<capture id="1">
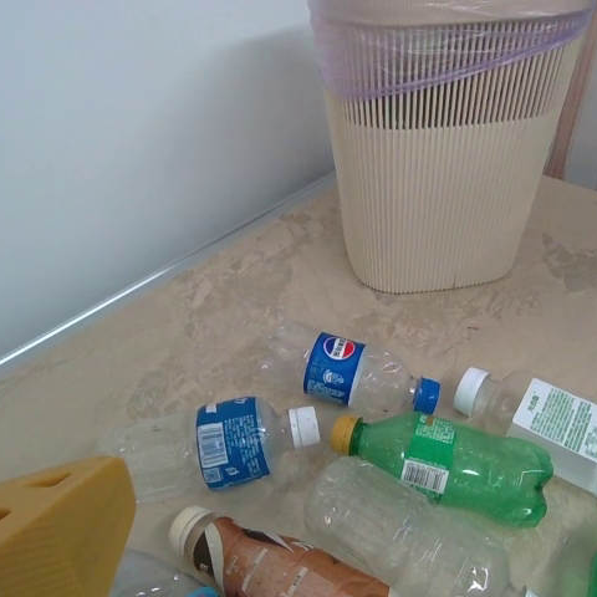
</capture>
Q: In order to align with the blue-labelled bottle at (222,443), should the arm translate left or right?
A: left
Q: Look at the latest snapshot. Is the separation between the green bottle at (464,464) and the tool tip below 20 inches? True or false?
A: true
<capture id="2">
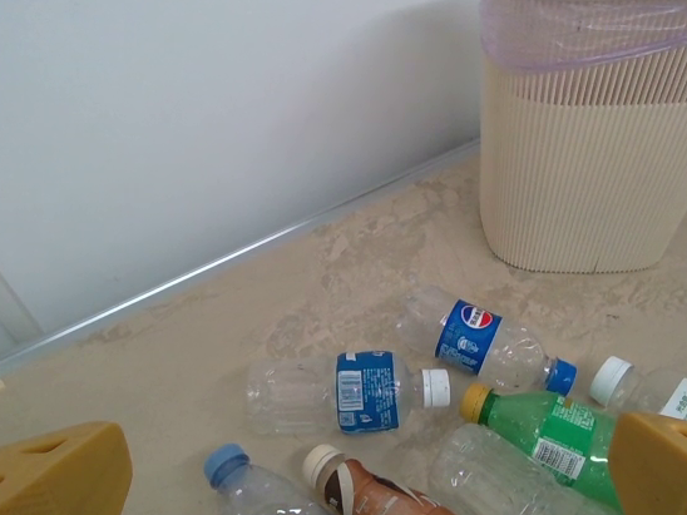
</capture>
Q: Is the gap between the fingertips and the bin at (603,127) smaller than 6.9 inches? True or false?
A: false
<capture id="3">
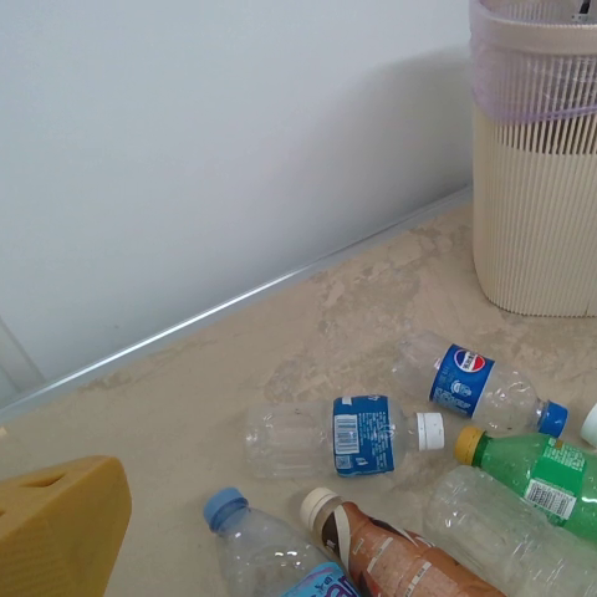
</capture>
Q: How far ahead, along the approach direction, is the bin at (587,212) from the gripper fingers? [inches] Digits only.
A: 14.6
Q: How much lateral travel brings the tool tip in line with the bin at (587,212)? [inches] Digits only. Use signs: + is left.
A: -8.3
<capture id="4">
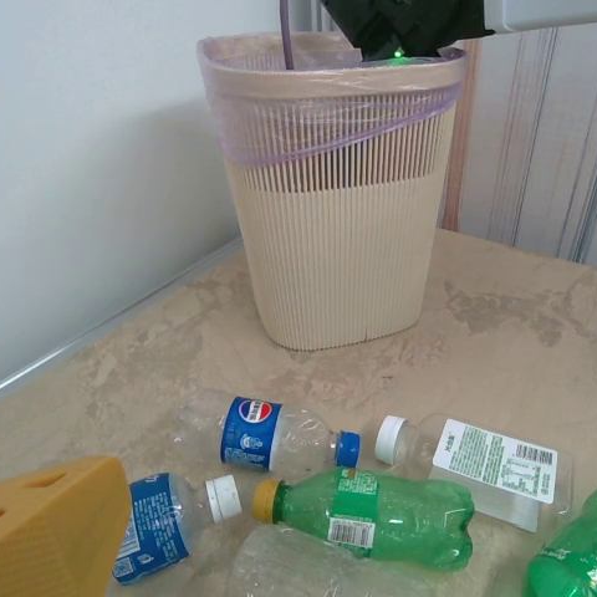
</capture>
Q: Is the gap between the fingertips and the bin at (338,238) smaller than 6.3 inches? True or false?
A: false
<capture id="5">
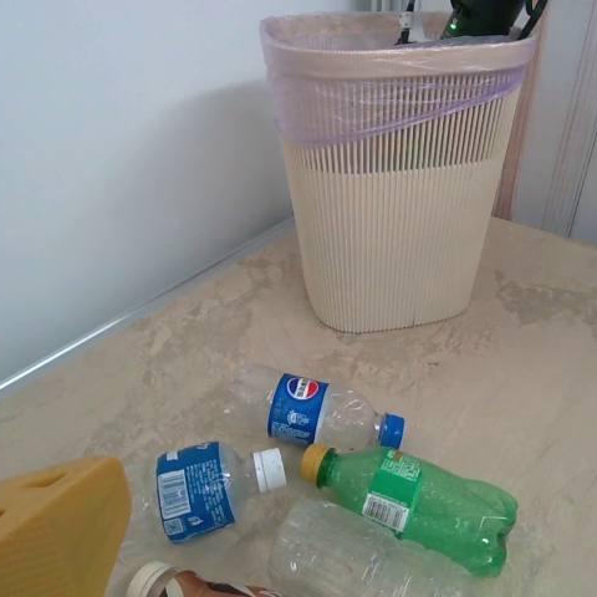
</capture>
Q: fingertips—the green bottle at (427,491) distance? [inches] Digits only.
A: 10.4
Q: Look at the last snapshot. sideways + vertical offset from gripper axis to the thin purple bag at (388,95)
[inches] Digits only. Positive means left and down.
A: (-0.8, -1.8)
